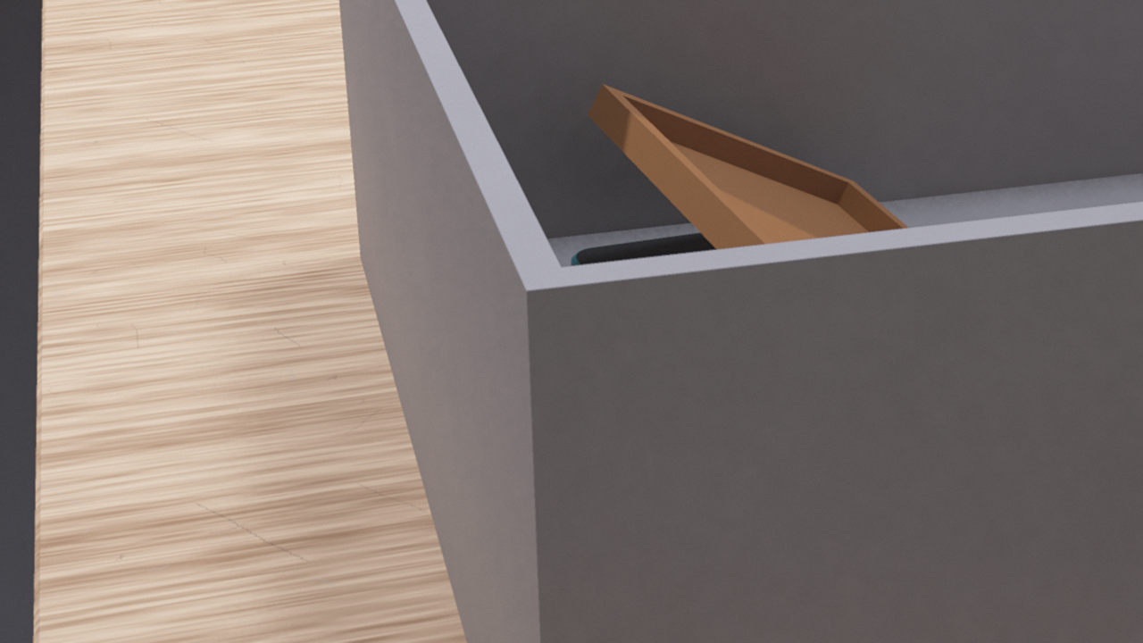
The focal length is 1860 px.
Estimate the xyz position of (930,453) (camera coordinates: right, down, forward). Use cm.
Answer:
(7.6, 2.8, 39.2)

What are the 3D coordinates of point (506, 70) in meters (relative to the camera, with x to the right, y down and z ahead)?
(-0.026, -0.101, 0.751)

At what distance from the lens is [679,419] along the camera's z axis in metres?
0.38

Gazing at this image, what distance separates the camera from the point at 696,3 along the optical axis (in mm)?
755

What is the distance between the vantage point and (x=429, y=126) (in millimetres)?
481

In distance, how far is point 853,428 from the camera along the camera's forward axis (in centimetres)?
38.5

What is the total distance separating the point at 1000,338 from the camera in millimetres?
383

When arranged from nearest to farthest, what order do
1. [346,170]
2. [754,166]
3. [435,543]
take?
[435,543]
[754,166]
[346,170]

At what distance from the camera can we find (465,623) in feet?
1.76

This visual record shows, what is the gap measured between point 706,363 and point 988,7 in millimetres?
461

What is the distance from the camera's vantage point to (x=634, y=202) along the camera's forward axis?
78.8 centimetres

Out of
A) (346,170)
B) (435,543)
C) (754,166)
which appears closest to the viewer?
(435,543)

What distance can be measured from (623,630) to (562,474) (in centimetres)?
4.2

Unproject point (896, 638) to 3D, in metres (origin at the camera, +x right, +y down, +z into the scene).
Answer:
(0.072, 0.070, 0.412)

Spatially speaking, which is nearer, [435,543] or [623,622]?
[623,622]

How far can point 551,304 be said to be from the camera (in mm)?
358

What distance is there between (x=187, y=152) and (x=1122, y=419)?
1.941 feet

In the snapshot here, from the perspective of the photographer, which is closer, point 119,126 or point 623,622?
point 623,622

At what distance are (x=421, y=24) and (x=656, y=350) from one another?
0.572 feet

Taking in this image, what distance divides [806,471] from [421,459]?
0.24 meters

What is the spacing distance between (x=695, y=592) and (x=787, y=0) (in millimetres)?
419

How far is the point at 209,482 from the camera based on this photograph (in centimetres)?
62.2

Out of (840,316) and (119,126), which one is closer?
(840,316)
